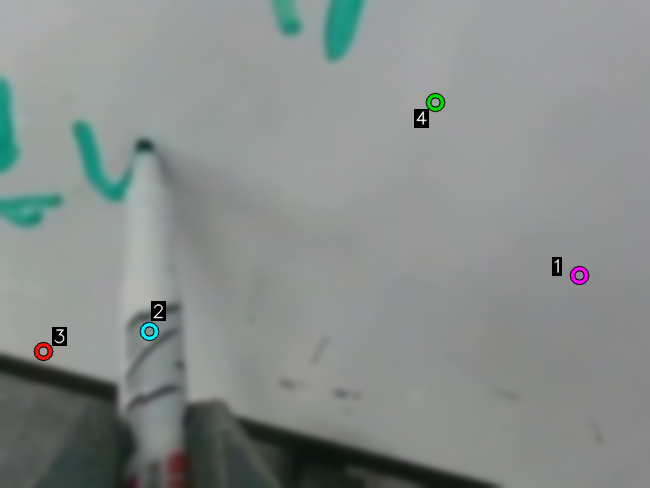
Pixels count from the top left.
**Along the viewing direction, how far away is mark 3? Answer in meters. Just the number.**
0.21

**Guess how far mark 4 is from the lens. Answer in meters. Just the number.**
0.17

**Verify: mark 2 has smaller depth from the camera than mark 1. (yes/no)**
yes

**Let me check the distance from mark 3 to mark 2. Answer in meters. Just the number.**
0.07

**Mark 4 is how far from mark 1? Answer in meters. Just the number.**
0.05

